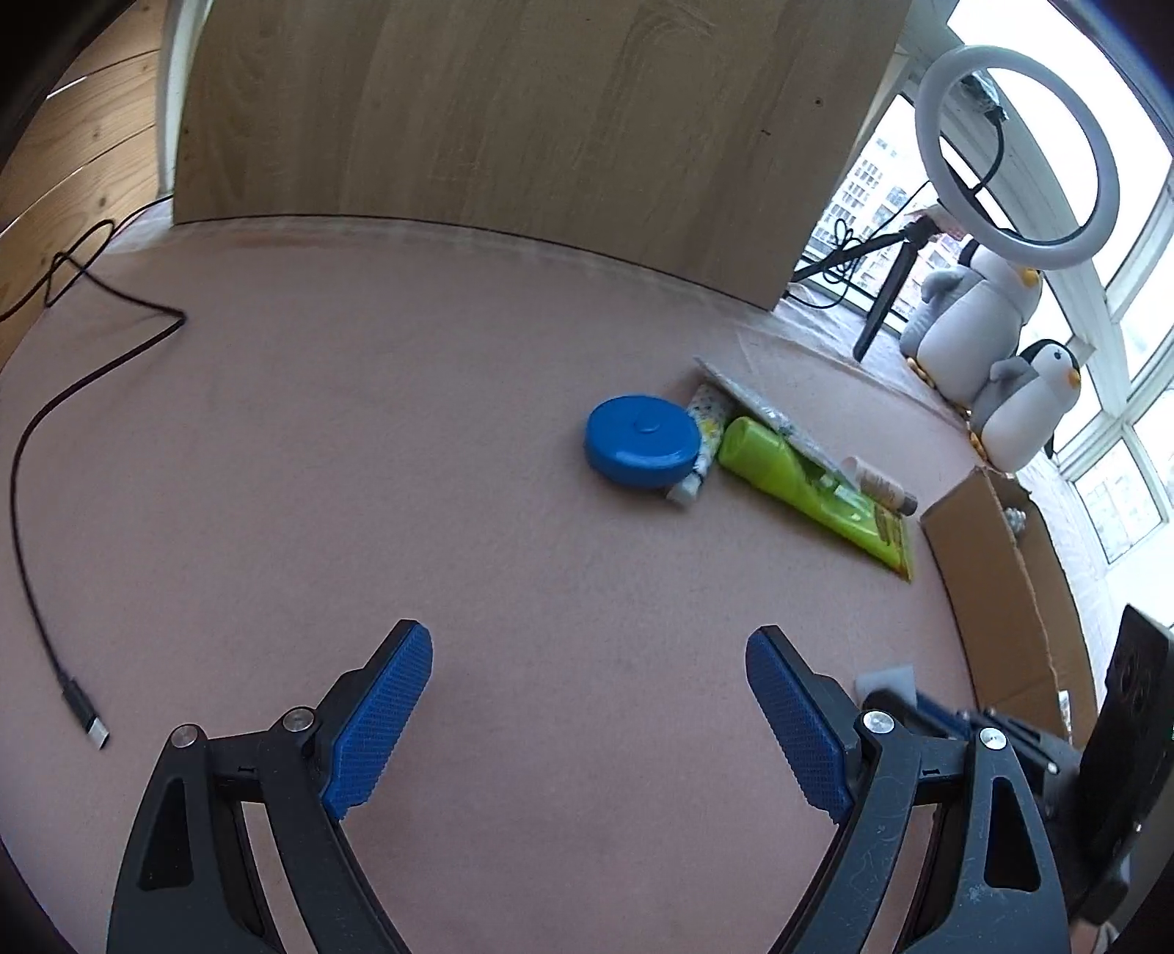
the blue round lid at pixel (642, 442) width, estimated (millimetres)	48
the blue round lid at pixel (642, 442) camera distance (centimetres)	18.3
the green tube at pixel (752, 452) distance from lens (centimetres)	20.1
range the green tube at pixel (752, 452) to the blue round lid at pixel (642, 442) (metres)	0.058
